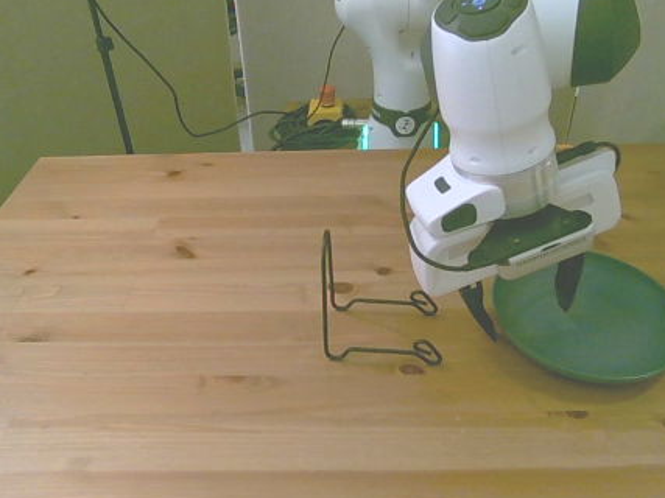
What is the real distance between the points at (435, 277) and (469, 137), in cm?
14.3
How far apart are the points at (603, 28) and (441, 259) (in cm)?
23.2
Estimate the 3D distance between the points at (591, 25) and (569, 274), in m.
0.24
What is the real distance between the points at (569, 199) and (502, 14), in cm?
19.9
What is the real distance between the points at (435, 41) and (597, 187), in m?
0.21
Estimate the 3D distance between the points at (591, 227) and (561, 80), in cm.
14.2
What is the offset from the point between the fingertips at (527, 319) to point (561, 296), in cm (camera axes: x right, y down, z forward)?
3.3, -2.6, -0.6
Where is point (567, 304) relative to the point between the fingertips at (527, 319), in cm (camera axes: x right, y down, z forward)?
3.6, -1.9, -1.5
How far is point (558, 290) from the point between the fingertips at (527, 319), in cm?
4.5
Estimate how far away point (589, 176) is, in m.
0.53
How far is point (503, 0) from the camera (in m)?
0.44
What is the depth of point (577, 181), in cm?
53.1
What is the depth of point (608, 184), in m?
0.54
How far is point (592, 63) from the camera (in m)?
0.50
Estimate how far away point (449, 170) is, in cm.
53.6
